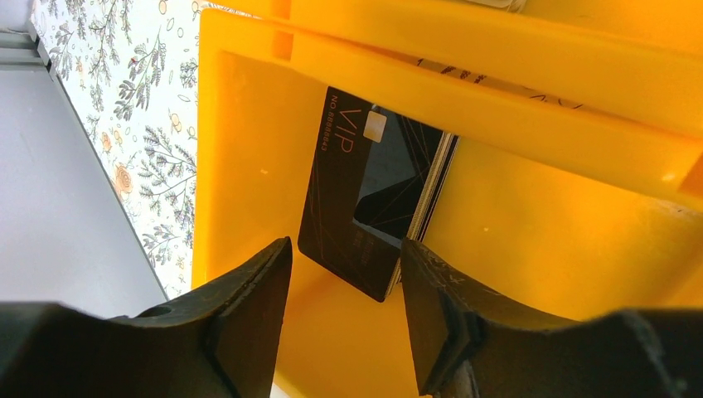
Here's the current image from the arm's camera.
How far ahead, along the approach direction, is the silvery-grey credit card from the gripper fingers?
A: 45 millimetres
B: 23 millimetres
B
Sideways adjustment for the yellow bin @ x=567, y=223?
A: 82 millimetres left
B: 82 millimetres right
B
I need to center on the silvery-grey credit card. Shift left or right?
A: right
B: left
A
